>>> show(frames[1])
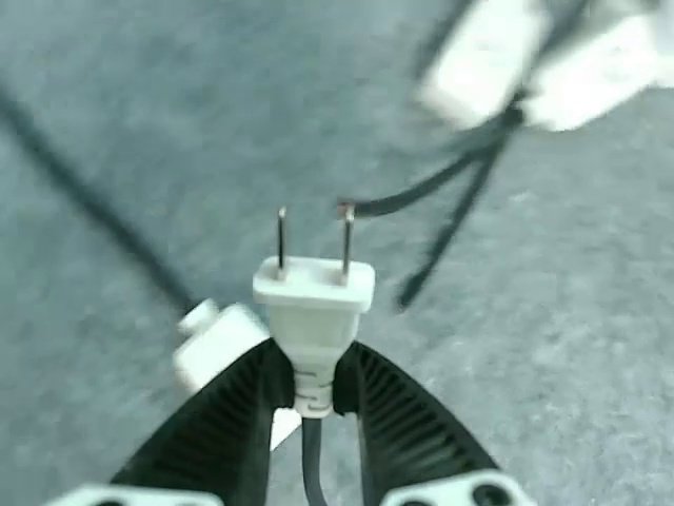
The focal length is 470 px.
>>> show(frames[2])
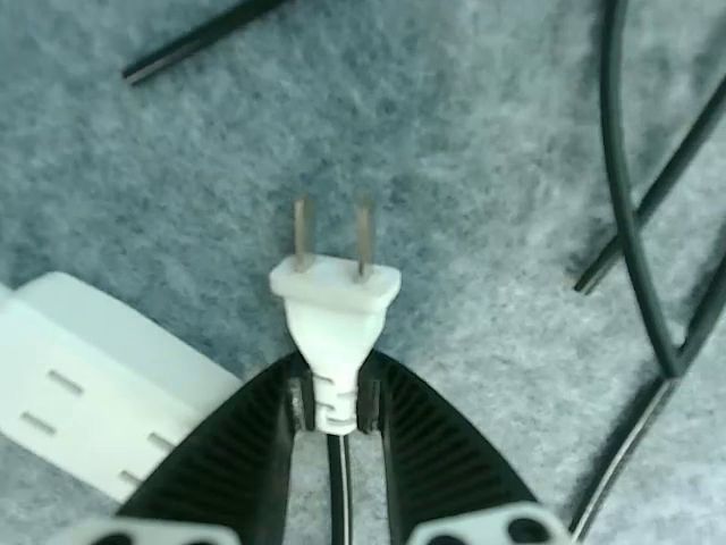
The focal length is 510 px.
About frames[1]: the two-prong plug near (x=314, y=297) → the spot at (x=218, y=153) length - 10.2 cm
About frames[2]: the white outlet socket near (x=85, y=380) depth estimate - 9.8 cm
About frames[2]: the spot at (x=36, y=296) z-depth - 9.5 cm
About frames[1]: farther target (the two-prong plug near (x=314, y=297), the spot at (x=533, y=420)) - The spot at (x=533, y=420)
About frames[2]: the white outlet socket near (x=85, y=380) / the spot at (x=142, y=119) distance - 5.0 cm
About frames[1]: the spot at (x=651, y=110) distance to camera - 22.2 cm
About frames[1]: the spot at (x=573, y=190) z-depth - 21.2 cm
